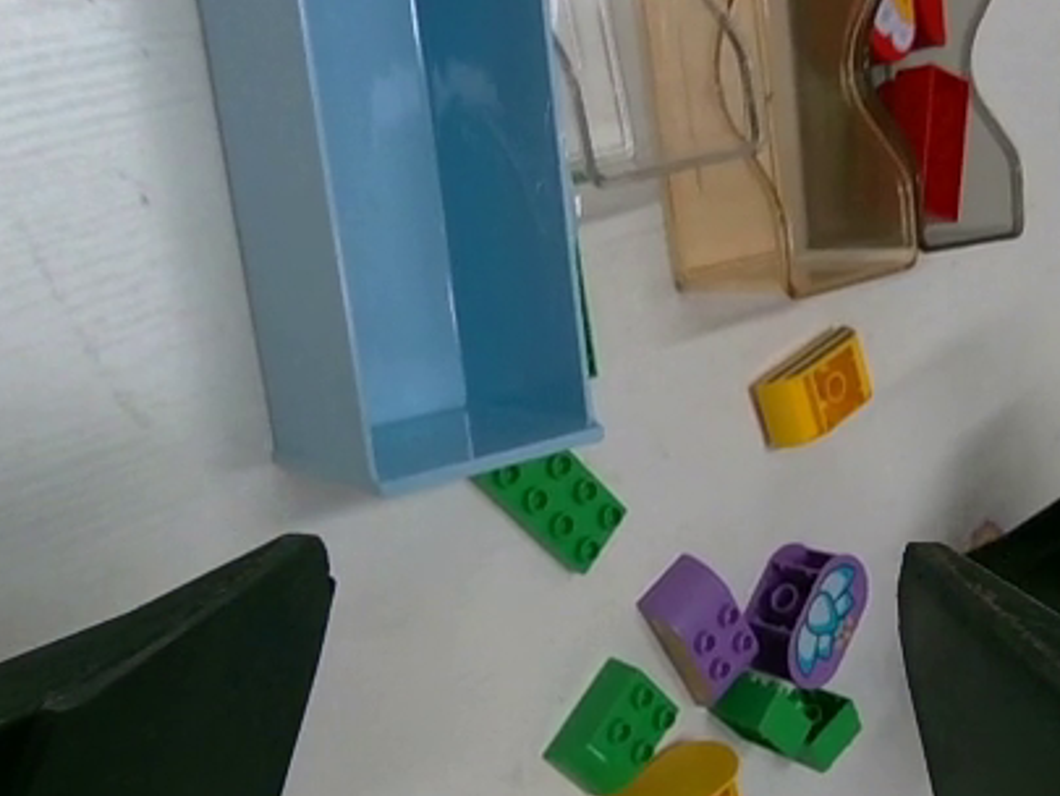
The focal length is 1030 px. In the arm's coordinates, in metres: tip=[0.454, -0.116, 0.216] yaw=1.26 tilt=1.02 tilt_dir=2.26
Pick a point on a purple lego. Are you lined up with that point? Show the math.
Purple lego: pixel (692, 608)
Spot straight below the gripper: (178, 462)
Error right in the picture ~ 0.193 m
Error up in the picture ~ -0.071 m
Picture right, in the arm's axes = (cos(yaw), sin(yaw)) = (cos(1.26), sin(1.26)) = (0.306, 0.952)
Picture up, in the arm's axes = (-sin(yaw), cos(yaw)) = (-0.952, 0.306)
Move = error right * picture right + error up * picture up = 0.193 * (0.306, 0.952) + (-0.071) * (-0.952, 0.306) = (0.127, 0.162) m
Goal = tip + move = (0.454, -0.116) + (0.127, 0.162) = (0.581, 0.046) m
Length of the move = sqrt(0.127**2 + 0.162**2) = 0.206 m
Lined up (within 0.02 m)? 0.206 >= 0.02, so no
